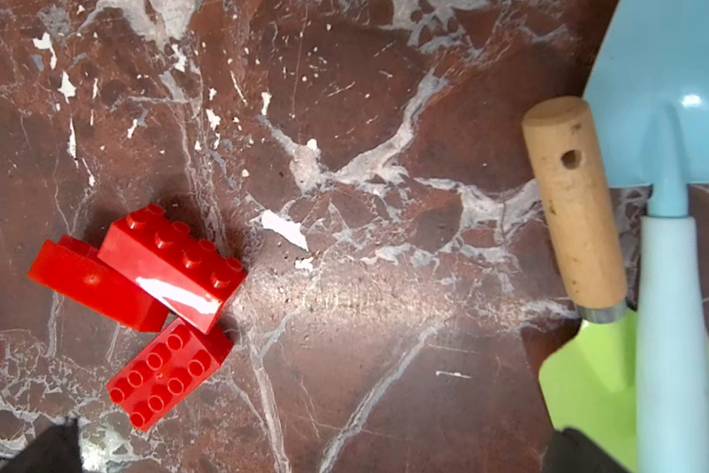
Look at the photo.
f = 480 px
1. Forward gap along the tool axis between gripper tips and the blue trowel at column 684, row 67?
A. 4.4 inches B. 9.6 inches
A.
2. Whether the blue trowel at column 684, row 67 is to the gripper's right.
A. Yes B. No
A.
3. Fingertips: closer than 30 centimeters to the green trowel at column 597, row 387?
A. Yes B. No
A.
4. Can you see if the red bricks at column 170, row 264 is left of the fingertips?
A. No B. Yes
B.
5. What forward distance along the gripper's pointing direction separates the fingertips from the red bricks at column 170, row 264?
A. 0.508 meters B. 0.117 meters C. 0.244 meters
B.
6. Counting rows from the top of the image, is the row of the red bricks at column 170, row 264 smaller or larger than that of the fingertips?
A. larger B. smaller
B.
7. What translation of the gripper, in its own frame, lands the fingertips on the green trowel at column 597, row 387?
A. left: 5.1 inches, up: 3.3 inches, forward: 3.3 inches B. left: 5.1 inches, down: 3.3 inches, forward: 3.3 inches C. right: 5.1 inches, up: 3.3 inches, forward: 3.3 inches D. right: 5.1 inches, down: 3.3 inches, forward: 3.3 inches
D.
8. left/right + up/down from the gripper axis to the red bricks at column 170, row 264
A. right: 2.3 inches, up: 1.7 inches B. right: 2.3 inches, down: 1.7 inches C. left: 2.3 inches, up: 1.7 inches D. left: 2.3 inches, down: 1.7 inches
D.
